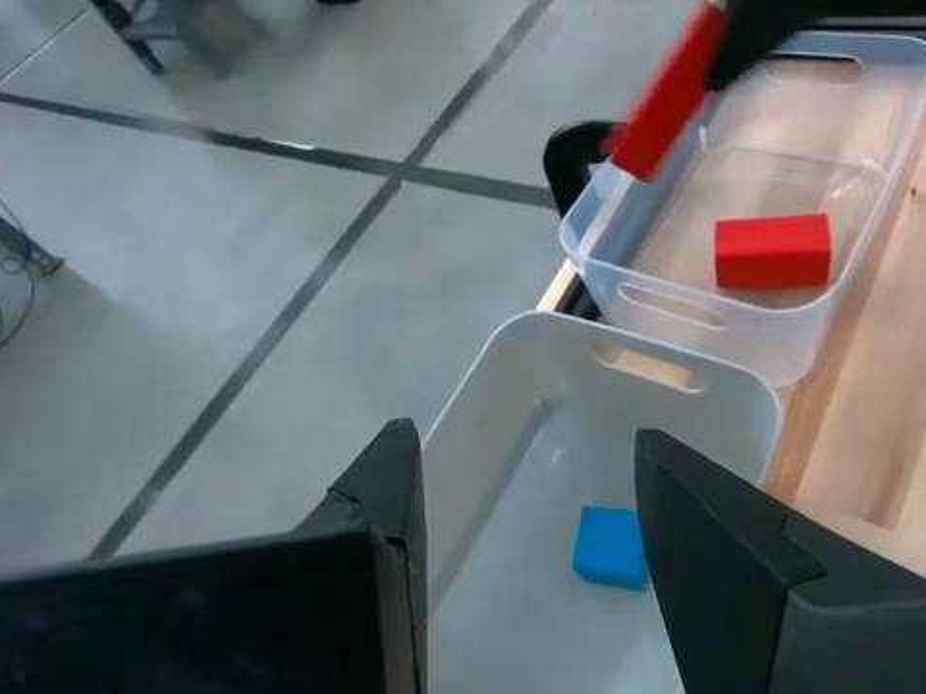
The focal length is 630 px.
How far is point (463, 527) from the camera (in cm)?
32.3
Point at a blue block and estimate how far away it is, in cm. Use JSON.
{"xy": [610, 565], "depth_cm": 27.6}
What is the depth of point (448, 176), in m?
2.00
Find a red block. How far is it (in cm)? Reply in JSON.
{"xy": [774, 251], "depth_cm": 34.1}
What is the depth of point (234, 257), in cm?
212.9
